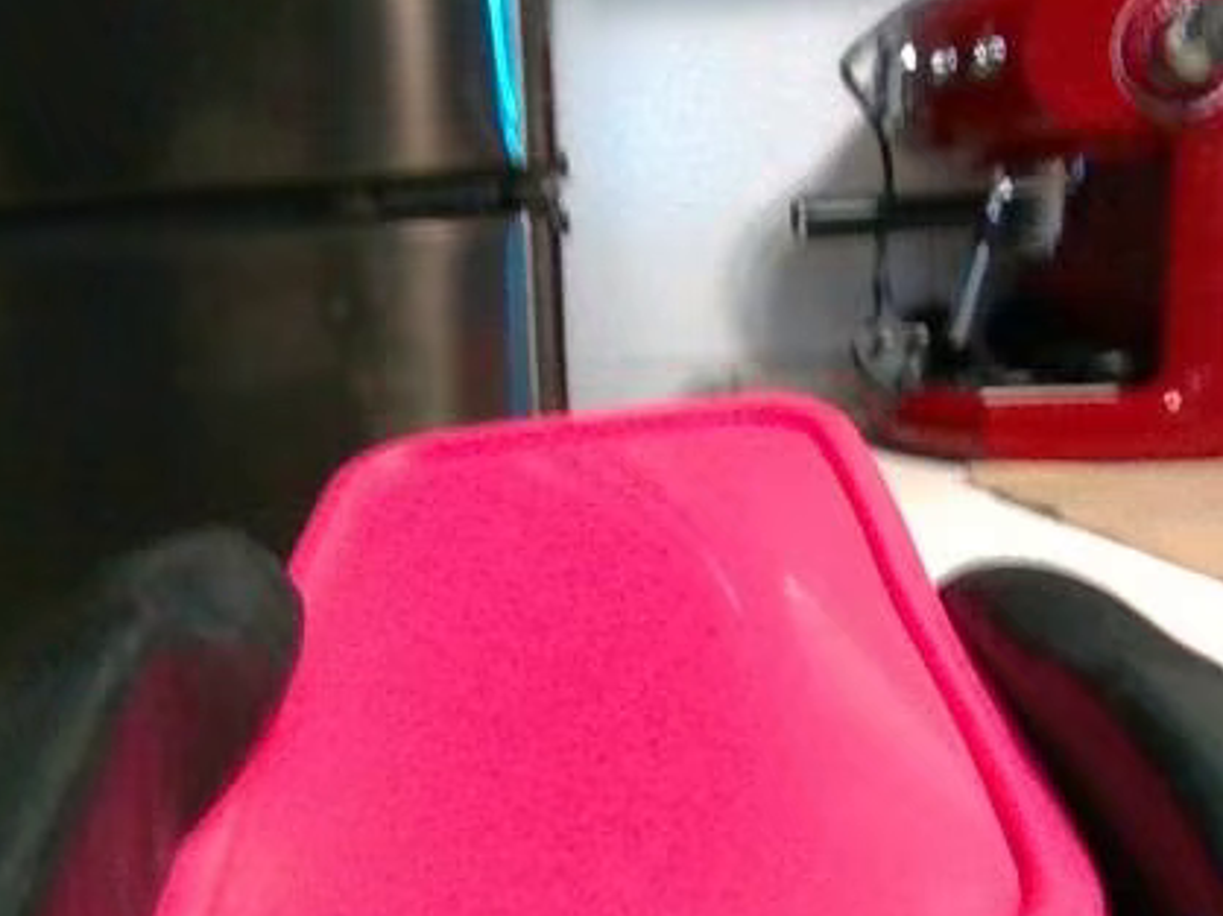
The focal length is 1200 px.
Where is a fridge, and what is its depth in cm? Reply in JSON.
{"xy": [223, 241], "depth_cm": 30.0}
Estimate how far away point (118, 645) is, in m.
0.079
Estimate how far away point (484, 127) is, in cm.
30.4
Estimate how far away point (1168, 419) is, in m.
0.660
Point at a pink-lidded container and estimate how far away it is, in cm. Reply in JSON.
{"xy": [639, 867], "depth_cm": 7.7}
